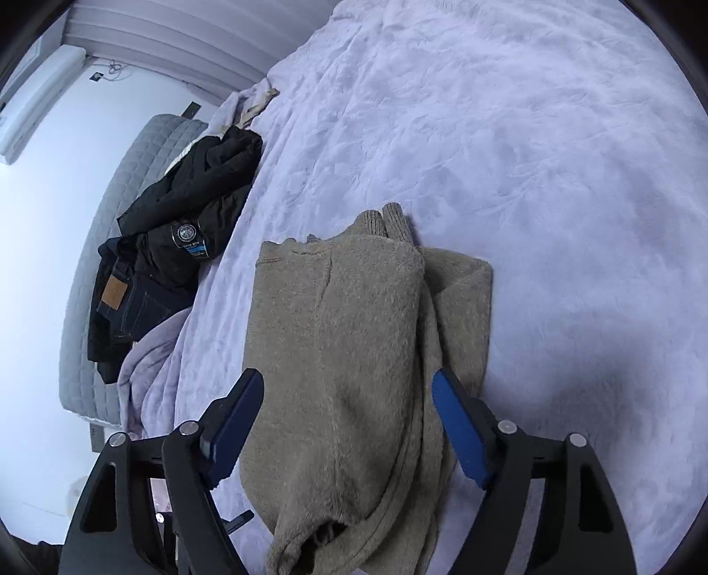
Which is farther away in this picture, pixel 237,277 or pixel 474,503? Pixel 237,277.
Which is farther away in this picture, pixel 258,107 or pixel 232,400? Pixel 258,107.
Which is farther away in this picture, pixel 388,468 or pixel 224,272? Pixel 224,272.
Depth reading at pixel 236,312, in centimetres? 40.1 cm.
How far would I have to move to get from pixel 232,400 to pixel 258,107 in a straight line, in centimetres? 96.2 cm.
